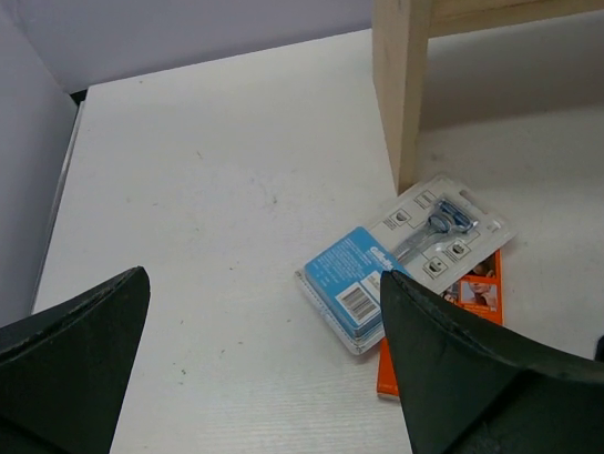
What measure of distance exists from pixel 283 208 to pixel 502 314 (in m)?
0.247

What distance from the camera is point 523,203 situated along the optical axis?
0.459m

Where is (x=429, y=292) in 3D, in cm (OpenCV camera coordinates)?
(3.5, 1.8, 12.0)

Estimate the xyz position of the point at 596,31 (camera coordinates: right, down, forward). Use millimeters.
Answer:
(378, -251, 573)

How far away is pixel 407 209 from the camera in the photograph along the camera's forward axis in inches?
17.57

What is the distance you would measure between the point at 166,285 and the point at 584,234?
427 millimetres

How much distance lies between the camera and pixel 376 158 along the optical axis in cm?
51.9

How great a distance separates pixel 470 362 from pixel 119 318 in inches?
3.57

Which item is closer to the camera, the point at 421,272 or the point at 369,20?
the point at 421,272

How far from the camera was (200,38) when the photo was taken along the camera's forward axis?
63.3 centimetres

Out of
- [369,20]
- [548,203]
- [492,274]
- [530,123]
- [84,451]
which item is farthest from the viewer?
[369,20]

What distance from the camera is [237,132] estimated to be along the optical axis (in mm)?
575

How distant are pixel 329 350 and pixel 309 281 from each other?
2.61 inches

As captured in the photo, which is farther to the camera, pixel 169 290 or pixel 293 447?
pixel 169 290

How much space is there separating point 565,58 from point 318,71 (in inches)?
12.30

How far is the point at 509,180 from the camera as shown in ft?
1.563

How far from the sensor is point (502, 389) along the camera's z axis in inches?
2.72

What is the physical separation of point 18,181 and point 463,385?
24.40 inches

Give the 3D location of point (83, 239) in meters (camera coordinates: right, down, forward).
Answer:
(-0.268, 0.015, 0.521)

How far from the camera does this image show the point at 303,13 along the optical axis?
62.0 centimetres

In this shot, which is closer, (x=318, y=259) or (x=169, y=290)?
(x=318, y=259)

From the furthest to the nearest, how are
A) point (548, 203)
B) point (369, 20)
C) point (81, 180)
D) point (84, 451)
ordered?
point (369, 20)
point (81, 180)
point (548, 203)
point (84, 451)

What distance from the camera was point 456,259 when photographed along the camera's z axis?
1.343 ft
